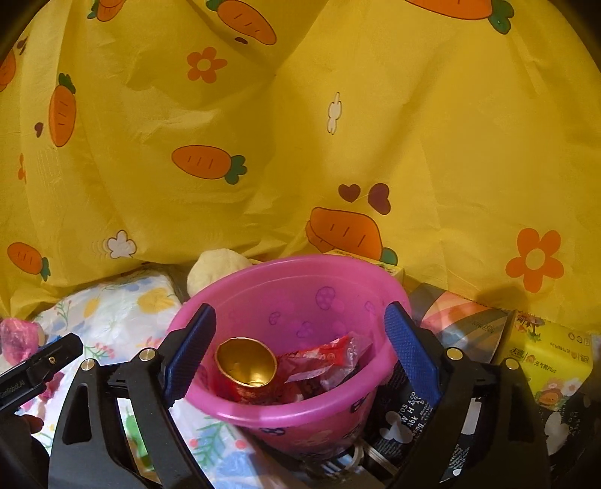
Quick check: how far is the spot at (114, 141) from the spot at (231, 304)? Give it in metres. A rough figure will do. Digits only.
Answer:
0.43
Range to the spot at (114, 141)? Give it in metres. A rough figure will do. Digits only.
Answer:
0.34
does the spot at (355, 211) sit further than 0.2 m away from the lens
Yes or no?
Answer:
Yes.
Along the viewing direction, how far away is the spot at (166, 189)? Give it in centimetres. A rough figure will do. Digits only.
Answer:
45
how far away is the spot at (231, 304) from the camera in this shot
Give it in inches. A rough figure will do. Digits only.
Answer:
12
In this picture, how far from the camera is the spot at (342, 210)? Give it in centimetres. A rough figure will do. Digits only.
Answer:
39
